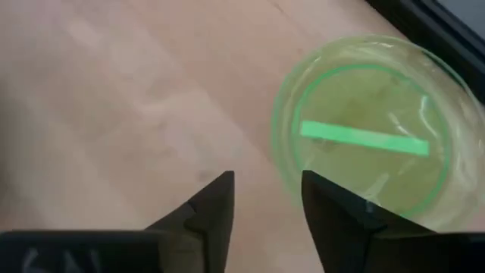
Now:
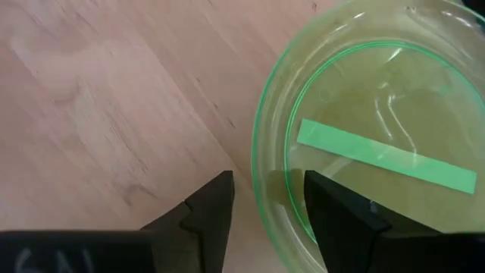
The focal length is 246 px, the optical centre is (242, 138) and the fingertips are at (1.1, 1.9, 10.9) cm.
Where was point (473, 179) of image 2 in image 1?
[426, 147]
